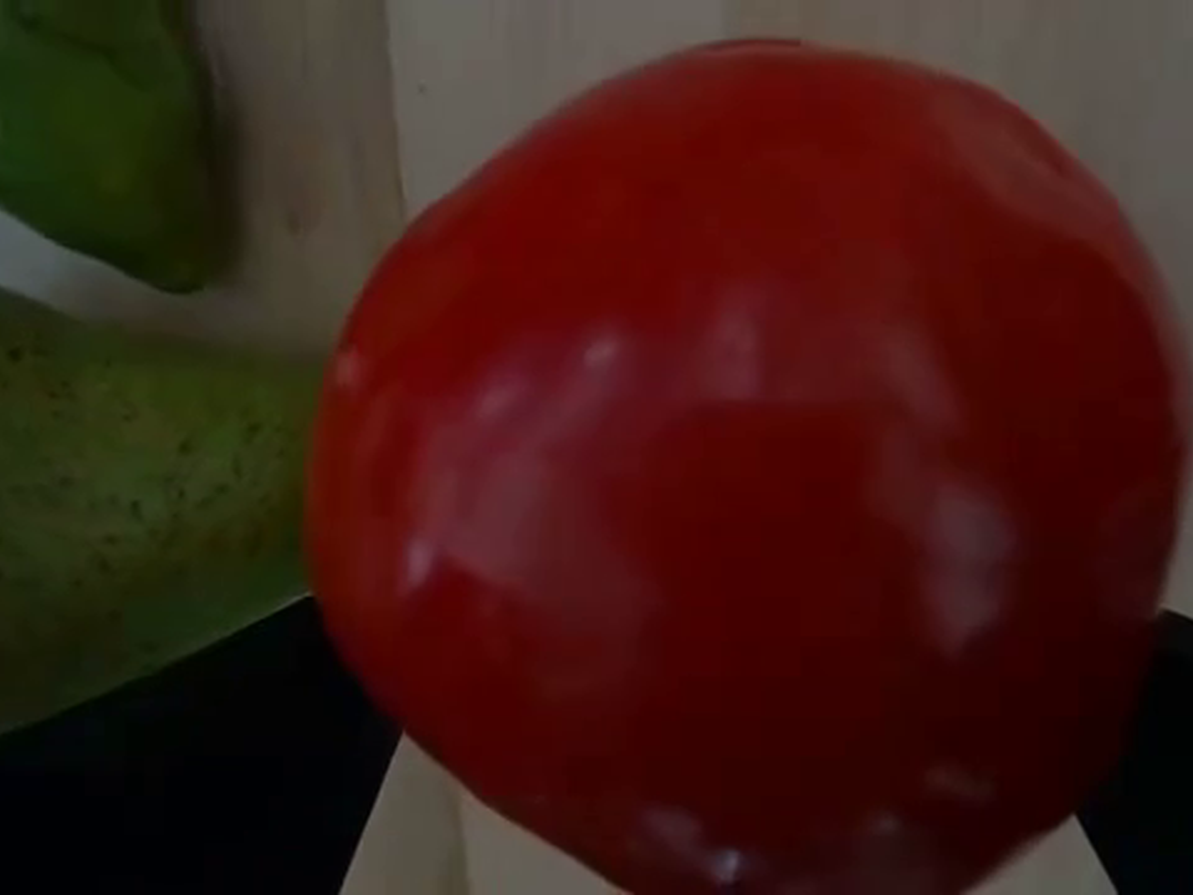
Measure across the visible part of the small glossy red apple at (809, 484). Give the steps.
Physical size: about 7.7 cm
Edges: (324, 400), (1171, 547)
Size in pixels = sqrt((1171 - 324)^2 + (547 - 400)^2) = 860 px
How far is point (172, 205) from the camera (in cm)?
10.9
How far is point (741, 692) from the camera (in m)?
0.065
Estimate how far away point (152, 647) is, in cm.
10.2
